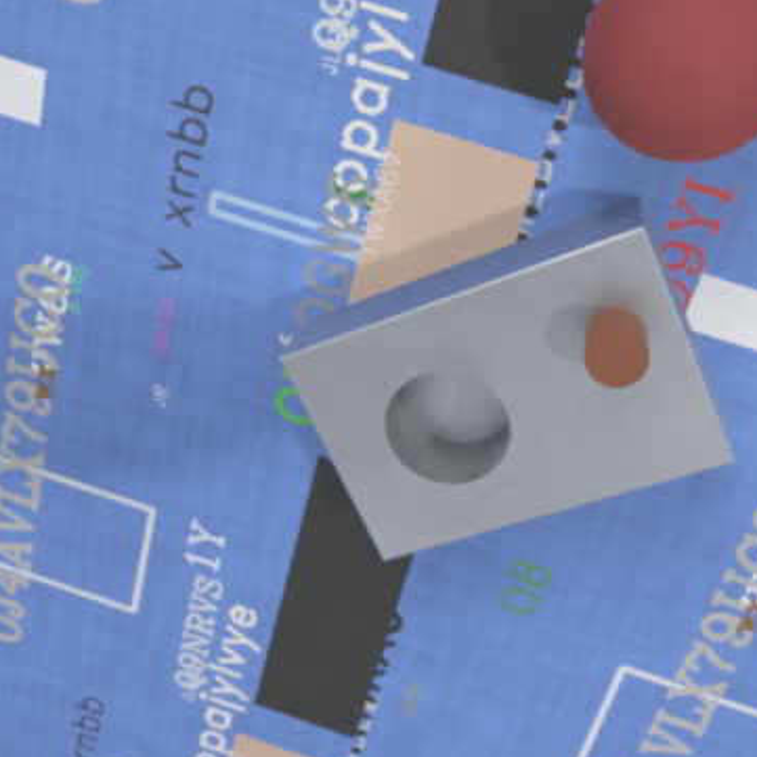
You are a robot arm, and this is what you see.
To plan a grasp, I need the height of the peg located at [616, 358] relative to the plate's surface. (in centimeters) 1
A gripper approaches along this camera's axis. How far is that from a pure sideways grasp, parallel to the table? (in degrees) 61
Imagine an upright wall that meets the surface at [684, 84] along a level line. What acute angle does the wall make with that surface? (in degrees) 81
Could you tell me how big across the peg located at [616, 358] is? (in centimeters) 1
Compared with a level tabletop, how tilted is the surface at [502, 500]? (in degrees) 0
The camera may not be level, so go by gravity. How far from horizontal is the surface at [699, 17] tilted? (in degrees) 26
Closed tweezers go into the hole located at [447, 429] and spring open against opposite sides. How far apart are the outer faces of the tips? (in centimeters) 2
